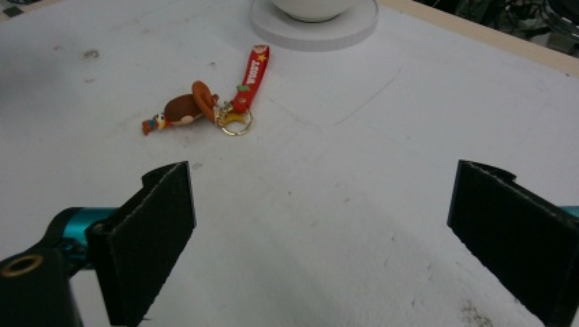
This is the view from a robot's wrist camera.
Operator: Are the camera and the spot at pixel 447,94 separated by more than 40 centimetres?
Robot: No
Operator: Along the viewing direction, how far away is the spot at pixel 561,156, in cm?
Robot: 24.0 centimetres
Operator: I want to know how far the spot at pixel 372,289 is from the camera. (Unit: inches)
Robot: 7.2 inches
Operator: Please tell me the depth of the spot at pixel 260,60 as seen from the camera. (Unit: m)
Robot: 0.314 metres
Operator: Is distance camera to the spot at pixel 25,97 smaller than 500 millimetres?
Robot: Yes
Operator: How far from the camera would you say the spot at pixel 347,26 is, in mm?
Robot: 350 millimetres
